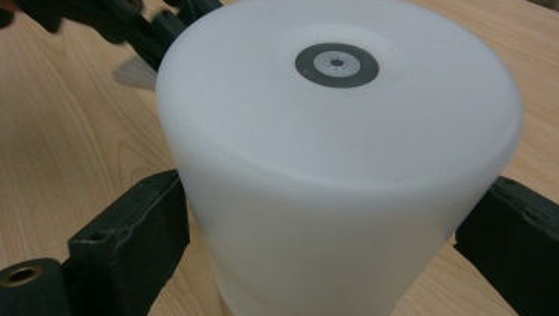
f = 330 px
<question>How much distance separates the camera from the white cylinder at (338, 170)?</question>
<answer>51 millimetres</answer>
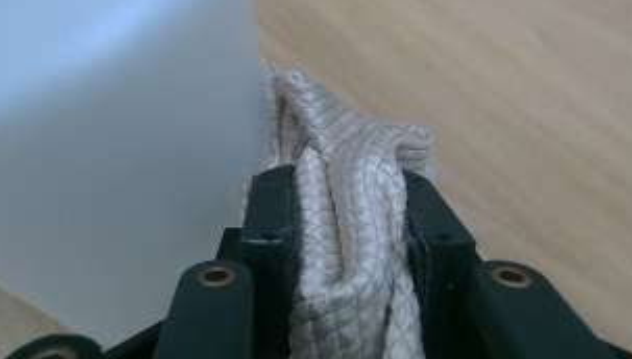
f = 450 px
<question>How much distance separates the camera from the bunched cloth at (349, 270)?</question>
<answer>81 millimetres</answer>
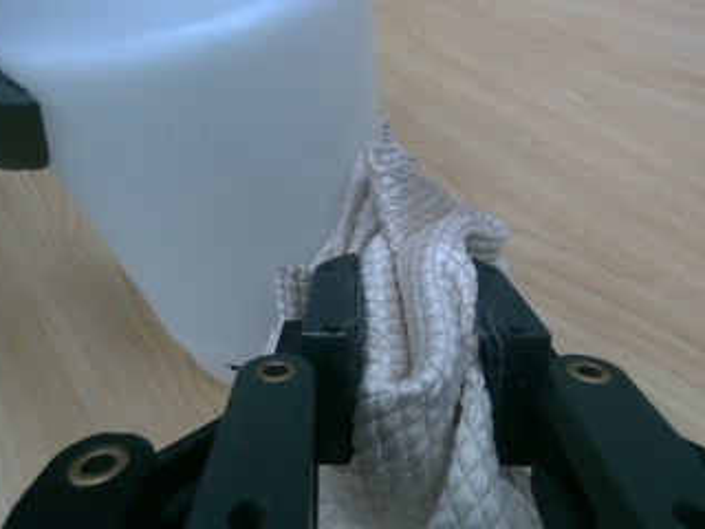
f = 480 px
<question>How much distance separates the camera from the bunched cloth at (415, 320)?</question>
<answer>87 millimetres</answer>
